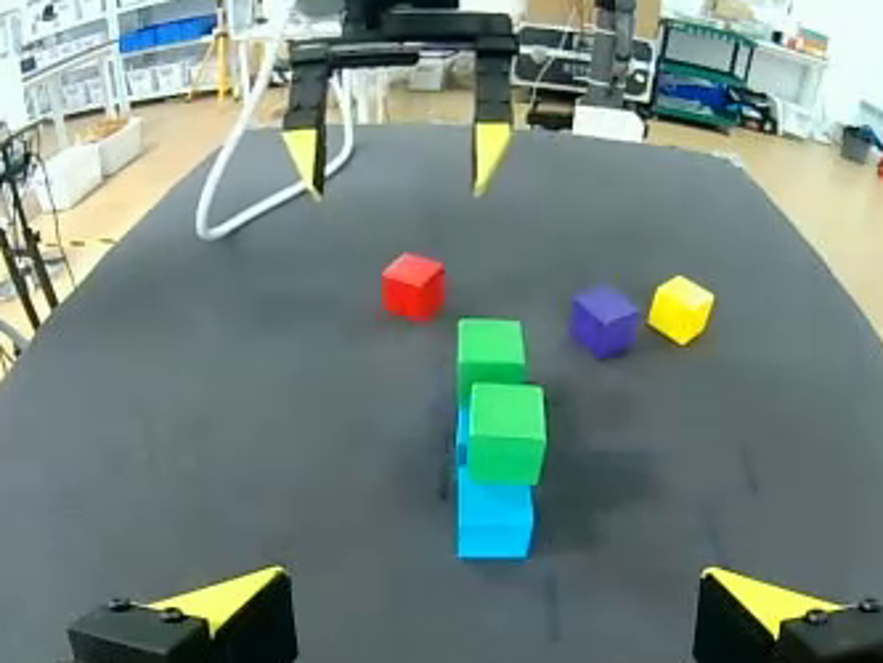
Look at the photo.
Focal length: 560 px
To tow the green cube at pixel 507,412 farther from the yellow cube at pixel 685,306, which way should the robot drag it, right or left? left
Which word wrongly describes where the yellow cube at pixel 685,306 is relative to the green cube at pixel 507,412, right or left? left
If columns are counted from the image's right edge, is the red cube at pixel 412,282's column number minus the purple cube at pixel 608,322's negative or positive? positive
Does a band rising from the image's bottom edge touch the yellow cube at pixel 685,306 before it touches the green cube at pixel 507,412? no
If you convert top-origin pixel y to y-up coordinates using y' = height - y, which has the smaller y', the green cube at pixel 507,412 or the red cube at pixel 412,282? the green cube
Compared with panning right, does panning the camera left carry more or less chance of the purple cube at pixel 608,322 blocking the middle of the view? less
